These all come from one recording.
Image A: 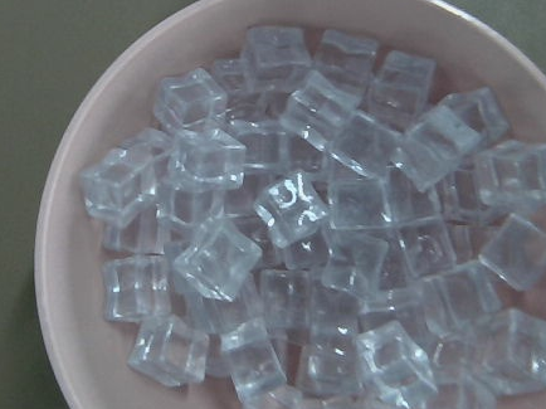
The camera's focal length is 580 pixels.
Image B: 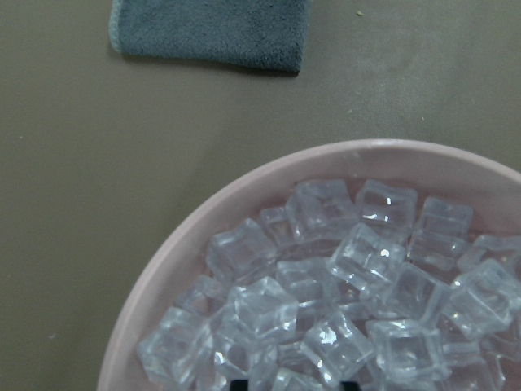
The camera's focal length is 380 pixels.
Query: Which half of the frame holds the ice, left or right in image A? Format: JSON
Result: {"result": "left"}
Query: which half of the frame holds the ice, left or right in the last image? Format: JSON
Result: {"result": "right"}
